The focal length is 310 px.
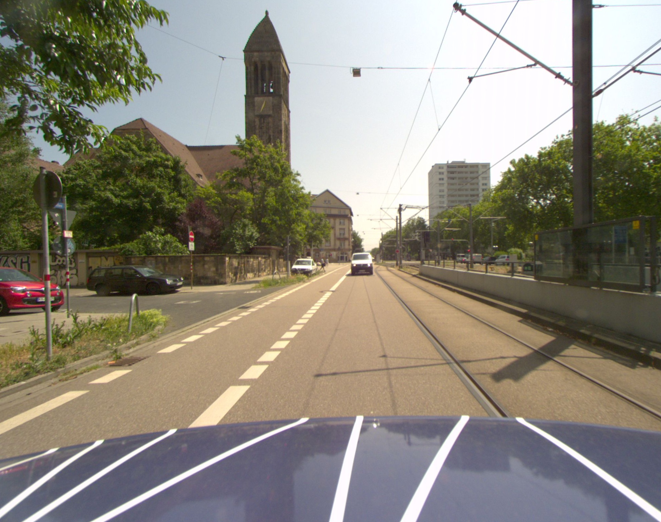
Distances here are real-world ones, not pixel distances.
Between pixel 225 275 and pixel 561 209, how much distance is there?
47063mm

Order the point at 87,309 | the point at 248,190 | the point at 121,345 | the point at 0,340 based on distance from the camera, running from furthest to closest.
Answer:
the point at 248,190 → the point at 87,309 → the point at 0,340 → the point at 121,345

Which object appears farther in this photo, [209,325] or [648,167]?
[648,167]

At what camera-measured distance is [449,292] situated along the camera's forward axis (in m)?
13.2

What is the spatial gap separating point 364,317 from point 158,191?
2170 cm

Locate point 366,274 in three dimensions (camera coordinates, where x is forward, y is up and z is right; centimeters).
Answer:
(2770, -123, 343)

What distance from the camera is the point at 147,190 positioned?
24767 mm

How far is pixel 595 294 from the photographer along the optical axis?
521 centimetres

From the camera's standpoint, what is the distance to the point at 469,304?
9.93 metres

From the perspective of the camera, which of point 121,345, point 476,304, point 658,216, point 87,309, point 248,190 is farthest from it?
point 658,216

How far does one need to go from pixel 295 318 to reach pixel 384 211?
28.5 meters

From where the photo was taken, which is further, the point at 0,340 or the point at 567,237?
the point at 0,340

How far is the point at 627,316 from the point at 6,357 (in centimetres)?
1010

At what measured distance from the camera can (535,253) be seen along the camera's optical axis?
23.5ft

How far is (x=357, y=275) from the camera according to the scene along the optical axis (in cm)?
2693

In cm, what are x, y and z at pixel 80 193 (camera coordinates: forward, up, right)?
(2479, 491, -1806)

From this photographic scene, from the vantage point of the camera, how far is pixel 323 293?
1523cm

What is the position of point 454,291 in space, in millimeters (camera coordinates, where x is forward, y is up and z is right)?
(12492, -1265, 5220)

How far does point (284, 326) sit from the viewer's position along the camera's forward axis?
809cm

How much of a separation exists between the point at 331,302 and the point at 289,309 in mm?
1801

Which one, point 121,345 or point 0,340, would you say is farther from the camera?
point 0,340

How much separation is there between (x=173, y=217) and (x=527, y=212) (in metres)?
48.1

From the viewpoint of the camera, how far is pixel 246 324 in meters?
8.71
